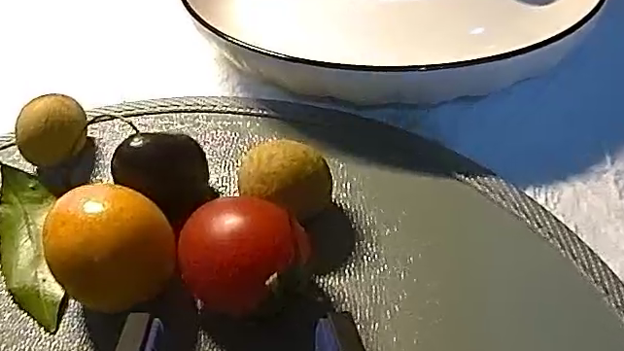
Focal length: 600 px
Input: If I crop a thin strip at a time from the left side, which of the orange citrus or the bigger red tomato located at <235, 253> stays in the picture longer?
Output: The bigger red tomato
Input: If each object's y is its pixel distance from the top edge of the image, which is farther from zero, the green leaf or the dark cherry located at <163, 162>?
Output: The green leaf
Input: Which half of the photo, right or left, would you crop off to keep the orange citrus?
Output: Right
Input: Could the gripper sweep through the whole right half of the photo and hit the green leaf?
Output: No
